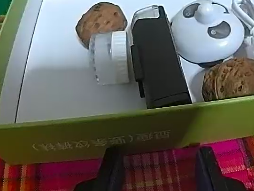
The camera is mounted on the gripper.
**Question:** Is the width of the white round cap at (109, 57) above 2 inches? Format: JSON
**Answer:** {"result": false}

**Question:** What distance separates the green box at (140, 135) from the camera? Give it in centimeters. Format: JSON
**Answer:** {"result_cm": 11.8}

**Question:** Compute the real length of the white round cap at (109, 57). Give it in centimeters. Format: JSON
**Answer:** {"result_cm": 2.6}

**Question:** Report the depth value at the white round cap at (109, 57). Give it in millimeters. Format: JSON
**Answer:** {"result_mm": 137}

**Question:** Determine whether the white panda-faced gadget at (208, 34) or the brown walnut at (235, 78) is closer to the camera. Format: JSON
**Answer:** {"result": "brown walnut"}

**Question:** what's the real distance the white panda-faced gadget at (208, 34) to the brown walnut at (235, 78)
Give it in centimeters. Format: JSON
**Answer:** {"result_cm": 3.9}

